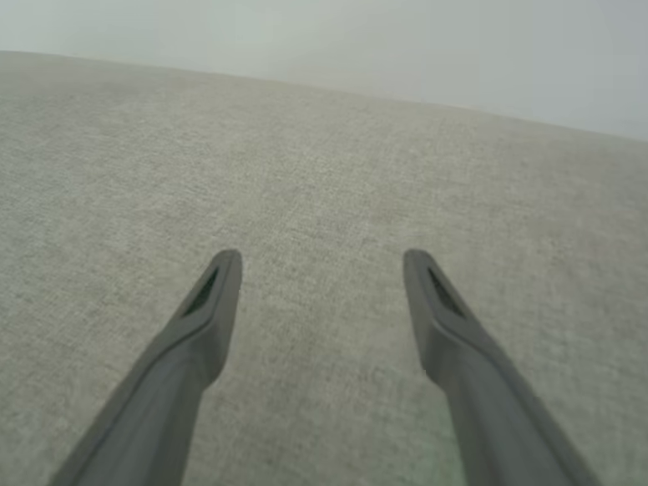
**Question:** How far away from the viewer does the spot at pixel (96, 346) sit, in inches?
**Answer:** 4.5

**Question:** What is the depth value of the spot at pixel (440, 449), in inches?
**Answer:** 3.7

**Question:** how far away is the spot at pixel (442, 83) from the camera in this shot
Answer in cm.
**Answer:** 44.2

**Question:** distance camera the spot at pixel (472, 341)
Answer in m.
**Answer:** 0.075

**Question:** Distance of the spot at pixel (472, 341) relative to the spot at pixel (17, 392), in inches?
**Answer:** 4.5

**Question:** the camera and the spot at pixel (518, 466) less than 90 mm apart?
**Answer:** yes

